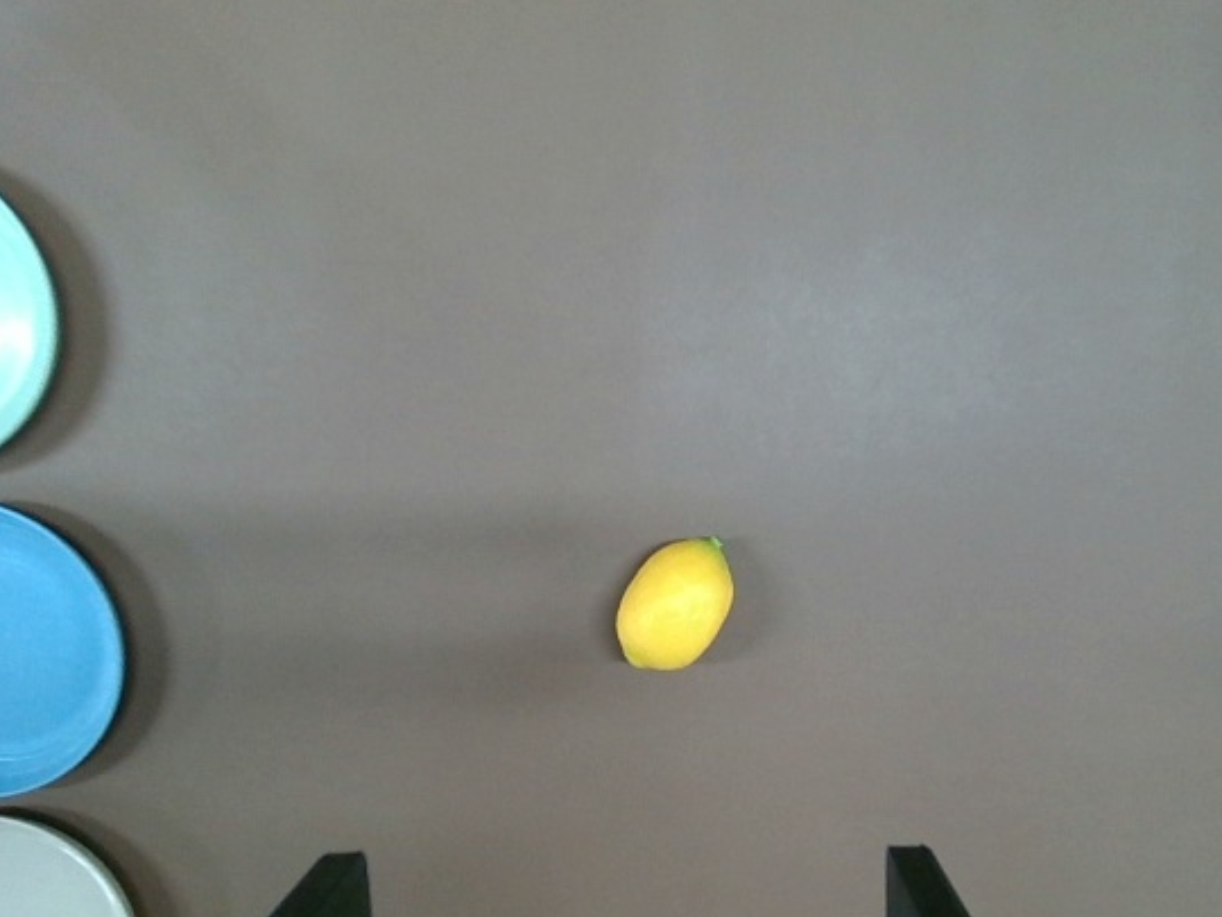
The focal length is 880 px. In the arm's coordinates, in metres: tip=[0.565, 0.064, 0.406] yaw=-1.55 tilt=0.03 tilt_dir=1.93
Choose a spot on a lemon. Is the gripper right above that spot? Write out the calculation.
Lemon: at (675, 605)
Where the gripper would land: (685, 564)
Offset right in the image ≈ -0.005 m
Offset up in the image ≈ -0.024 m
Image right, in the arm's axes = (cos(yaw), sin(yaw)) = (cos(-1.55), sin(-1.55)) = (0.021, -1.000)
Image up, in the arm's axes = (-sin(yaw), cos(yaw)) = (1.000, 0.021)
Move = offset right · image right + offset up · image up = -0.005 · (0.021, -1.000) + (-0.024) · (1.000, 0.021) = (-0.024, 0.004) m
New position = tip + move = (0.565, 0.064) + (-0.024, 0.004) = (0.541, 0.068) m
Distance to move = √((-0.024)² + 0.004²) = 0.024 m
Lined up (within 0.02 m)? 0.024 ≥ 0.02, so no
